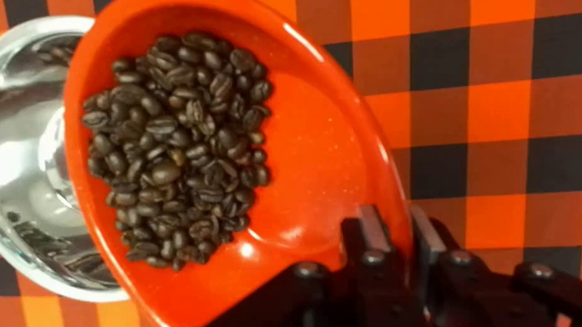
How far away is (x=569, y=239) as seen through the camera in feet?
1.092

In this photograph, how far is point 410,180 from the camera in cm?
35.1

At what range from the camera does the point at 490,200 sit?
34.0 centimetres

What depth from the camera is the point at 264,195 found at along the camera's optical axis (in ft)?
0.691

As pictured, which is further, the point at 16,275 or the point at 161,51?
the point at 16,275

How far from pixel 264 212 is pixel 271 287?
0.102m

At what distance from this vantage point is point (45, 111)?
366mm

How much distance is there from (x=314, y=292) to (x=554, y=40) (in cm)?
29.1

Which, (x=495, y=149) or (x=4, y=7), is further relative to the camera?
(x=4, y=7)

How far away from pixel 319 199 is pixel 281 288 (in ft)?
0.298

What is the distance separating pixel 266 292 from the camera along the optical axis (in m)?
0.109

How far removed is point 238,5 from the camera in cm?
15.0

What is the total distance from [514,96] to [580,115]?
1.79 inches

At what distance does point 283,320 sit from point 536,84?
294mm

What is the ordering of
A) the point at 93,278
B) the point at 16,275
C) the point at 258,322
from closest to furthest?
the point at 258,322 → the point at 93,278 → the point at 16,275

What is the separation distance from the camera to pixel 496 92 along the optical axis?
32.7 cm

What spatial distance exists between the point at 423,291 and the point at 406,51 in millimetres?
235

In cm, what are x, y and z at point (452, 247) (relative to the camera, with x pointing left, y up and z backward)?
(-4.8, -2.5, -13.6)

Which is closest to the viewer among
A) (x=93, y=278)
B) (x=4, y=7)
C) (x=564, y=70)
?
(x=564, y=70)

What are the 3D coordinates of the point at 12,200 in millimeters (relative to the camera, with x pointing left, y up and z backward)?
(214, -29, -362)

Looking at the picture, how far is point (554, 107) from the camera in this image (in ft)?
1.050

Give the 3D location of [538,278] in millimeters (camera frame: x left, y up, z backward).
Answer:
(-64, -30, -117)

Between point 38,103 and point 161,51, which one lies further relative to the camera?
point 38,103
